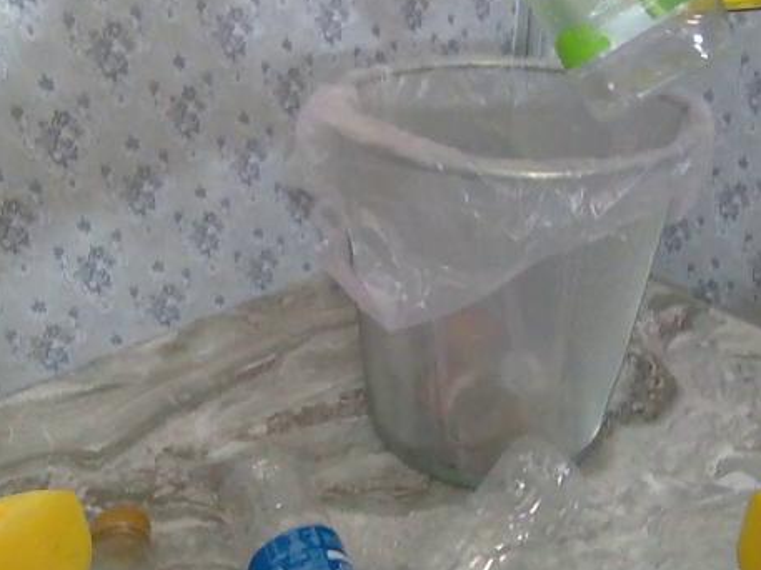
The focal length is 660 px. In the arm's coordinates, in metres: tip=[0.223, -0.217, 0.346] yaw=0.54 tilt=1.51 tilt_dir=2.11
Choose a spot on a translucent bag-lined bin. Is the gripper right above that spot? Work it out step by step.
Translucent bag-lined bin: pixel (495, 315)
Spot straight below the gripper: below the picture
Gap right in the picture ≈ 0.054 m
Gap up in the picture ≈ 0.295 m
Picture right, in the arm's axes = (cos(yaw), sin(yaw)) = (cos(0.54), sin(0.54)) = (0.858, 0.514)
Picture up, in the arm's axes = (-sin(yaw), cos(yaw)) = (-0.514, 0.858)
Move = gap right × picture right + gap up × picture up = 0.054 × (0.858, 0.514) + 0.295 × (-0.514, 0.858) = (-0.105, 0.281) m
New position = tip + move = (0.223, -0.217) + (-0.105, 0.281) = (0.118, 0.064) m
Distance to move = √((-0.105)² + 0.281²) = 0.300 m
Lined up (within 0.02 m)? 0.300 ≥ 0.02, so no
